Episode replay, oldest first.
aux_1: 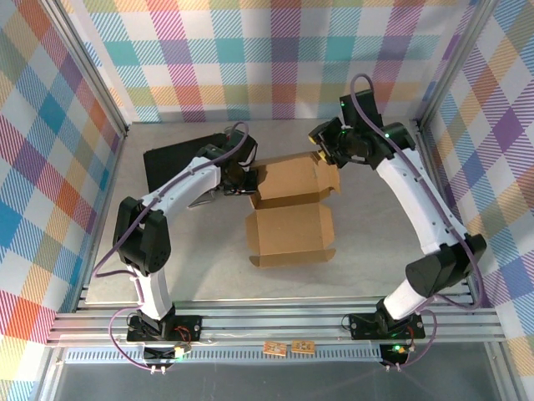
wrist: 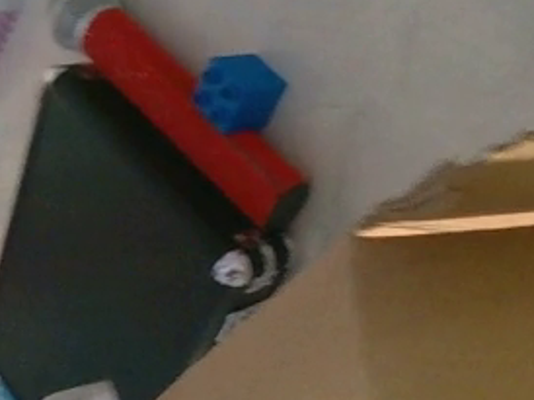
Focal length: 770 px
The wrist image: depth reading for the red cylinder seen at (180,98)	18.3 in
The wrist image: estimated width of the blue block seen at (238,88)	1.9 in
